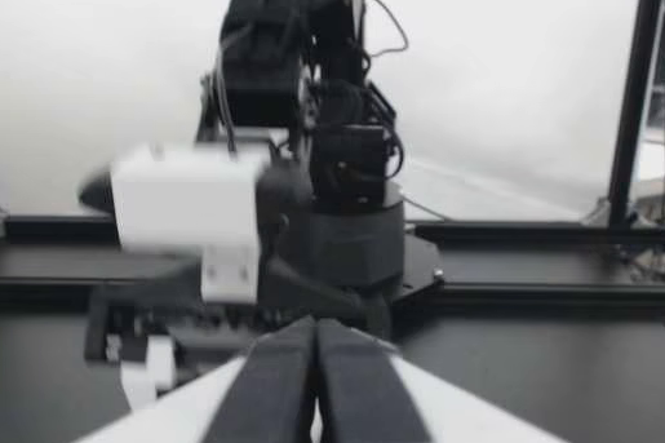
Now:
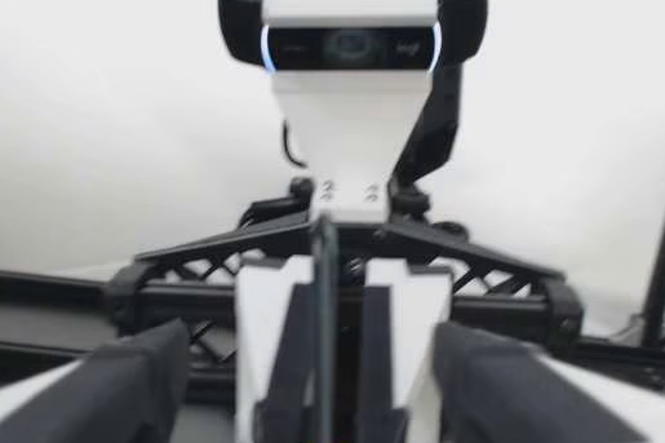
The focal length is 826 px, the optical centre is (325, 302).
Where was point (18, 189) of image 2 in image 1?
[29, 139]
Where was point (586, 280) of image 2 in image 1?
[558, 170]
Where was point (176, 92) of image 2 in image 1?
[161, 33]
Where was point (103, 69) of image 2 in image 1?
[92, 18]
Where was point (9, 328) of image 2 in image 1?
[41, 266]
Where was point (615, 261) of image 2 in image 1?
[582, 149]
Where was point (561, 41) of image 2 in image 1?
out of view
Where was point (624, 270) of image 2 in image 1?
[591, 156]
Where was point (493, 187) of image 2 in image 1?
[465, 91]
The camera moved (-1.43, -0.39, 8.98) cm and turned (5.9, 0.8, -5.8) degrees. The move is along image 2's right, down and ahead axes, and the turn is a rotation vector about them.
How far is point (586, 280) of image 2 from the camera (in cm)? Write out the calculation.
Match in image 1: (558, 170)
Lens distortion: small
Corrected for the turn = (558, 170) rotated by (-5.9, -0.8, 5.8) degrees = (551, 280)
Disparity in x = 551 - 586 = -35 px
Pixels from centre = 551 - 325 = 226 px
Depth = (focal length · move right - pixels from centre · move ahead) / disparity = (826 · (-1.43) - 226 · 8.98) / (-35) = (-1181.18 - 2029.48) / (-35) = -3210.66 / (-35) = 91.7 cm
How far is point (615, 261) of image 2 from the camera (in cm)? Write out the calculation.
Match in image 1: (582, 149)
Lens distortion: small
Corrected for the turn = (582, 149) rotated by (-5.9, -0.8, 5.8) degrees = (576, 262)
Disparity in x = 576 - 615 = -39 px
Pixels from centre = 576 - 325 = 251 px
Depth = (focal length · move right - pixels from centre · move ahead) / disparity = (826 · (-1.43) - 251 · 8.98) / (-39) = (-1181.18 - 2253.98) / (-39) = -3435.16 / (-39) = 88.1 cm
